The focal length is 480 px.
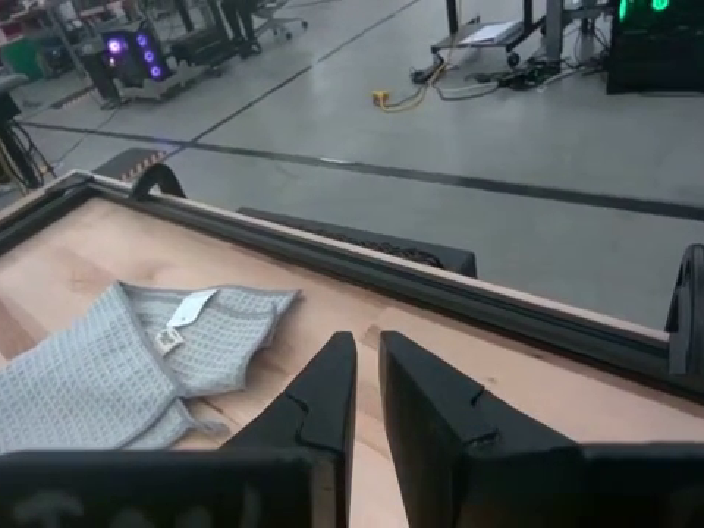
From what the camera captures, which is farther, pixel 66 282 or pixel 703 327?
pixel 66 282

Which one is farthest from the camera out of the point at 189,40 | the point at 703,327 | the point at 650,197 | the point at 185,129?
the point at 189,40

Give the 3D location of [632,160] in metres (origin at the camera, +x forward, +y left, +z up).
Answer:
(1.933, -1.096, 0.405)

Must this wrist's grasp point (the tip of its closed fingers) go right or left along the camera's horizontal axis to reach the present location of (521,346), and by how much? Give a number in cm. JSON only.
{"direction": "right", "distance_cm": 10.7}

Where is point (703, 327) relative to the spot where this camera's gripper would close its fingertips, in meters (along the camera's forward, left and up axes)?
(0.145, -0.177, -0.014)

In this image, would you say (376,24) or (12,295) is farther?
(376,24)

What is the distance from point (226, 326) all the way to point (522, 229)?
1.571 metres

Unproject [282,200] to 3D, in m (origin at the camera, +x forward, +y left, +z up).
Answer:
(2.414, 0.358, 0.325)

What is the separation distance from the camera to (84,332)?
39.9 centimetres

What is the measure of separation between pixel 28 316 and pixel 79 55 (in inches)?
212.00

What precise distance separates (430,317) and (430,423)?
11.24 inches

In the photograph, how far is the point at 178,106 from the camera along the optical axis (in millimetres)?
4195

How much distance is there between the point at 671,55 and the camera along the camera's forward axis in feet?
7.199

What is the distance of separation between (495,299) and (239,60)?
16.840ft

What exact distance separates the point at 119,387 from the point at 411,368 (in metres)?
0.328

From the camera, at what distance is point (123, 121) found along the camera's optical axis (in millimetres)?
4256

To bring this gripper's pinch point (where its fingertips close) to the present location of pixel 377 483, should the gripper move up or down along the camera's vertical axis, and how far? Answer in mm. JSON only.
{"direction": "down", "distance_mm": 104}

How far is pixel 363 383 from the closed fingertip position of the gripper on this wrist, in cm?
22.4

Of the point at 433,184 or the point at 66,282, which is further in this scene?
the point at 433,184

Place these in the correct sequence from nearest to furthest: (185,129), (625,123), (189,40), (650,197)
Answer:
(650,197)
(625,123)
(185,129)
(189,40)

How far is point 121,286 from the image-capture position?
442 mm

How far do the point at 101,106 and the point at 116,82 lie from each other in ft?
1.119

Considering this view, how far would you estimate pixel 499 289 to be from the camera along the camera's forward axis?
0.345 metres

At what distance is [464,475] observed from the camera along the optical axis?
63 millimetres

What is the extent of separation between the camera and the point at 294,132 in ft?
10.007

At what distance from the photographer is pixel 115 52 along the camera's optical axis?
4478mm

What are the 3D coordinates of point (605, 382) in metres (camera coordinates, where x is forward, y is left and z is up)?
(0.286, -0.147, -0.069)
